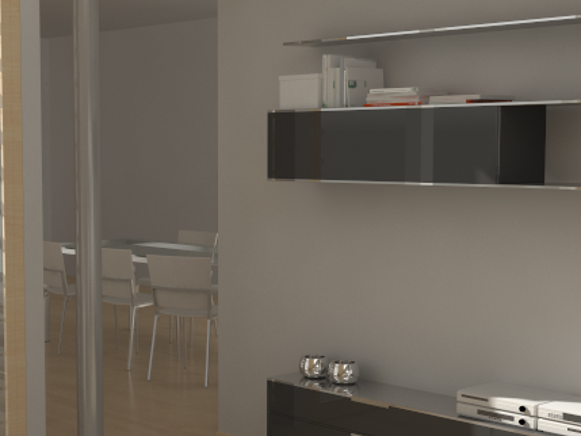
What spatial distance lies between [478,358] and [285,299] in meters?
1.10

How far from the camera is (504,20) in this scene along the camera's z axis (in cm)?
486

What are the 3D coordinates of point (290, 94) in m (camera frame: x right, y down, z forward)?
(0.00, -0.54, 5.29)

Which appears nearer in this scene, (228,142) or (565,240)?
(565,240)

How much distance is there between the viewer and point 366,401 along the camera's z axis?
504 cm

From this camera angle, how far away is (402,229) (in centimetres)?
525

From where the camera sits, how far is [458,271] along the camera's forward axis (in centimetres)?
506

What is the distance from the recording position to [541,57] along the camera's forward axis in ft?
15.6

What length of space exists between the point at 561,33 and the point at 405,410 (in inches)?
62.1

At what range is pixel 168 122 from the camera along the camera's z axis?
1214cm

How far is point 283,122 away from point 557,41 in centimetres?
121

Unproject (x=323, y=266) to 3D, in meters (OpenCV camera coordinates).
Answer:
(0.15, 0.22, 5.58)

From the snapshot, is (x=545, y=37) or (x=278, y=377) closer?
(x=545, y=37)

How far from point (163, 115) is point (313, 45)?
6899mm

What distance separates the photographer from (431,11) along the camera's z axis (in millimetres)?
5101

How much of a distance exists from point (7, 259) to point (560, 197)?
2.28 m

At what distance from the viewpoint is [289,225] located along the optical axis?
5.72 metres

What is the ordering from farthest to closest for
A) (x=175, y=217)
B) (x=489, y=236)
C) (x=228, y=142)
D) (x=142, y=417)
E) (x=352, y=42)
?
1. (x=175, y=217)
2. (x=142, y=417)
3. (x=228, y=142)
4. (x=352, y=42)
5. (x=489, y=236)

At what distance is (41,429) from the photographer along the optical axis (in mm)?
5281

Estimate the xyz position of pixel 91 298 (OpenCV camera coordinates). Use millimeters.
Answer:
(-901, 366, 5386)

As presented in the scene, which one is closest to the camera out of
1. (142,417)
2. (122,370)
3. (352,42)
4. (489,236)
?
(489,236)

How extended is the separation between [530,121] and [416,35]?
2.13 feet

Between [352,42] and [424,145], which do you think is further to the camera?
[352,42]
